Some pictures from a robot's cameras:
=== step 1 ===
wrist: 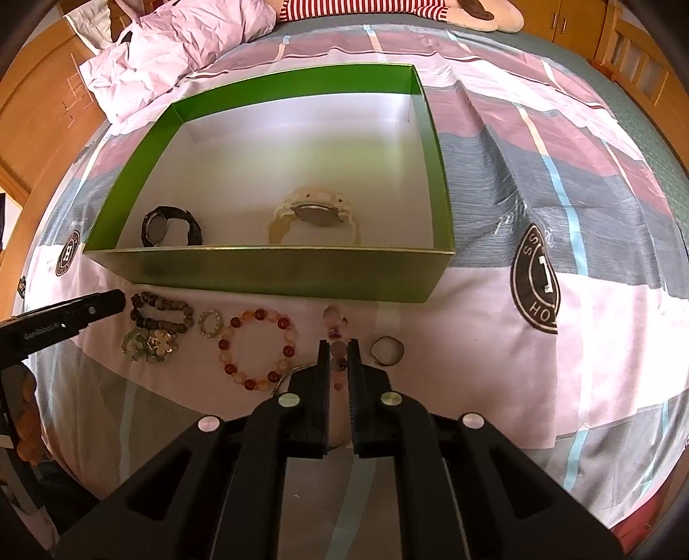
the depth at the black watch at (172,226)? 226 millimetres
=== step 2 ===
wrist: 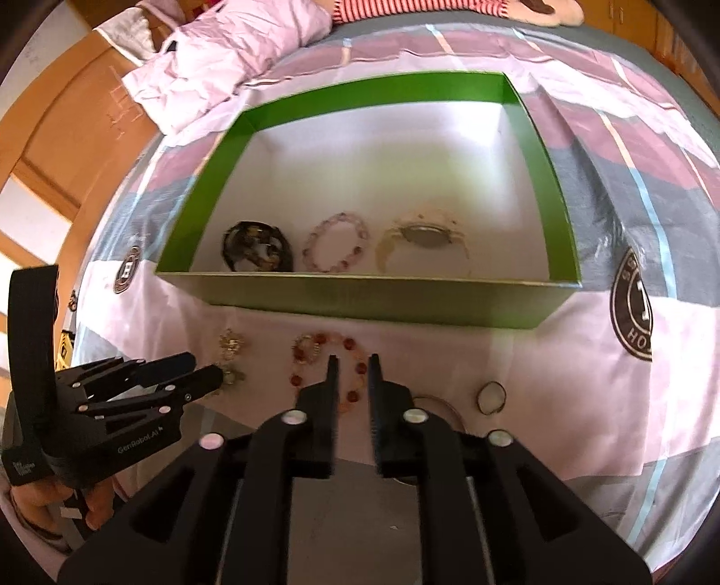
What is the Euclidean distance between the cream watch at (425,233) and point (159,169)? 575 millimetres
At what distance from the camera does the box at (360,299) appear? 150 millimetres
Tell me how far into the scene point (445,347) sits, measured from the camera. 168 millimetres
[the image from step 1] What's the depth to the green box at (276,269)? 141 millimetres
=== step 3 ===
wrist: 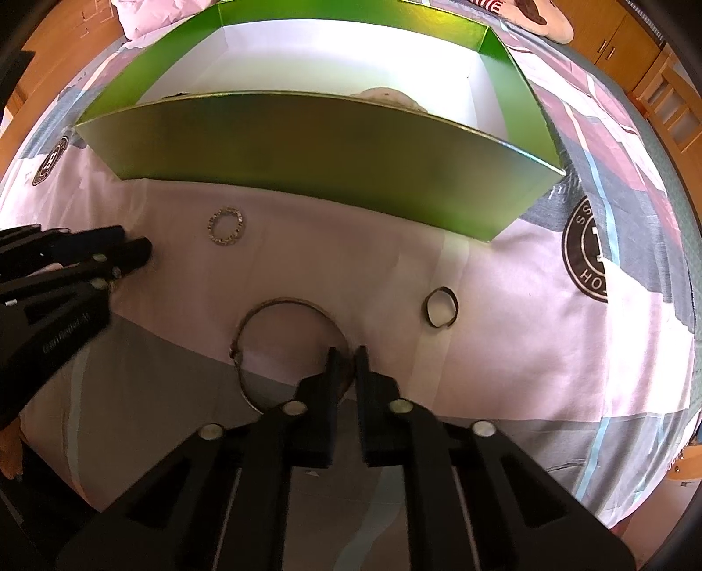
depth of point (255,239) 138 millimetres
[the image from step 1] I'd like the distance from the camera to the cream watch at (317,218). 187 millimetres
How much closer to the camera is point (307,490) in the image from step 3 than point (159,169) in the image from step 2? 329 millimetres
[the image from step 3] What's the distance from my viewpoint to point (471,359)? 127 millimetres
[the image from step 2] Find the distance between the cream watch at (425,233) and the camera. 174 millimetres
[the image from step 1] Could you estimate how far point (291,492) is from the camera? 134 millimetres
